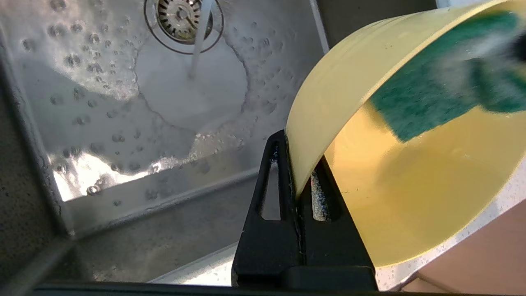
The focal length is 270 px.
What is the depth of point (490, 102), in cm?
12.3
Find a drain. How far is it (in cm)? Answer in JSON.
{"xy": [181, 26], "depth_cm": 41.4}
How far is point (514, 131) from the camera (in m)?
0.132
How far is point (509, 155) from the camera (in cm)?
13.4
